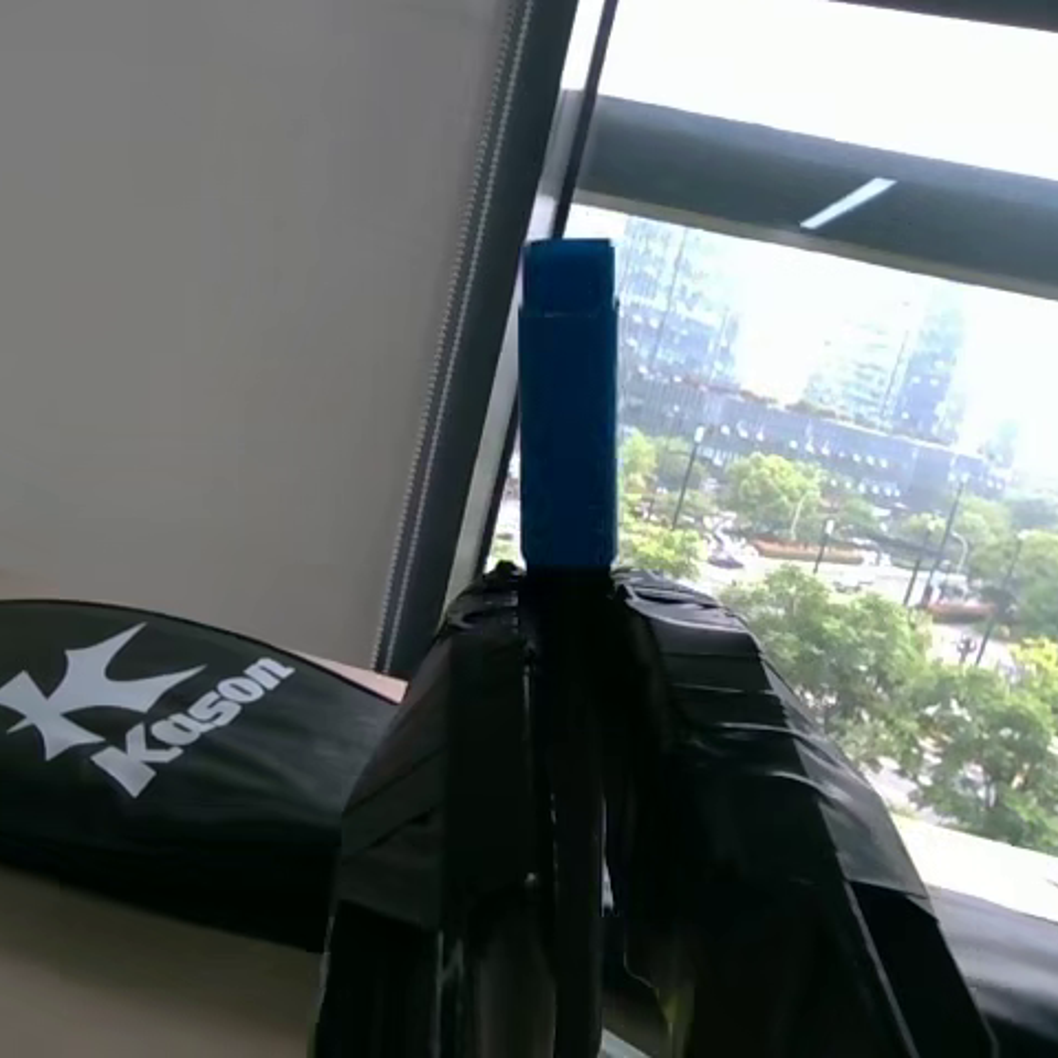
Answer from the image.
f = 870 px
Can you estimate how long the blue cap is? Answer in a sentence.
Measured end to end, the blue cap is approximately 3.4 cm.
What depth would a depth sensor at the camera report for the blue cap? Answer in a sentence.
The distance between the lens and the blue cap is 9.1 cm.
